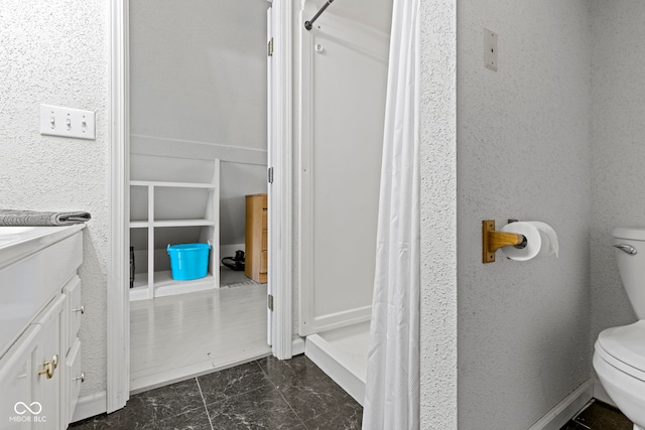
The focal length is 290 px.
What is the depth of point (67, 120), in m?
1.093
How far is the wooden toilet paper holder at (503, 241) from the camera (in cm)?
77.1
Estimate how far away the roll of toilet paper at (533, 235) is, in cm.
75.8
